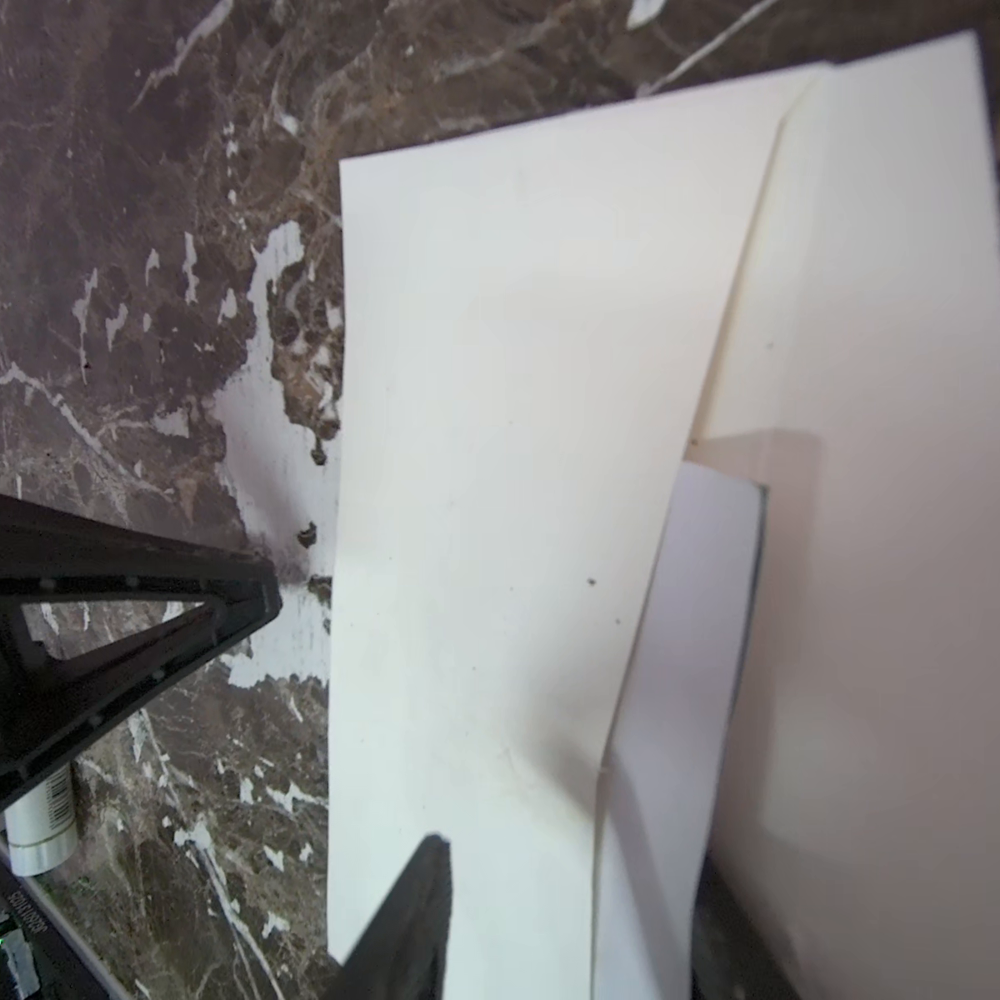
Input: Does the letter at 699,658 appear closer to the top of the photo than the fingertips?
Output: Yes.
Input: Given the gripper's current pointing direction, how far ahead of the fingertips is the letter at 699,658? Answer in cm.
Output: 1.9cm ahead.
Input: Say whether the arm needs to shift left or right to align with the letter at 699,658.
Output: It's right for the letter at 699,658.
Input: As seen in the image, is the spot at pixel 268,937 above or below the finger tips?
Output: The spot at pixel 268,937 appears below the finger tips in the image.
